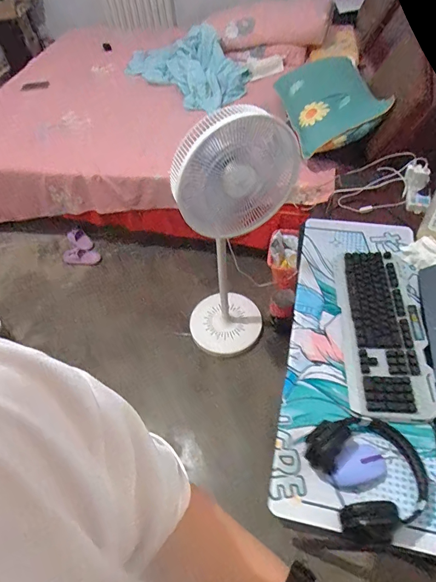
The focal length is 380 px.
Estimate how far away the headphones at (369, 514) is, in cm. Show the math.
Opposite edges: (325, 421), (384, 547)
True span ≈ 25.1 cm
Span in the image = √((384 - 325)² + (547 - 421)²) = 139 px
Depth = focal length · true span / span in the image = 380 · 25.1 / 139 = 68.6 cm
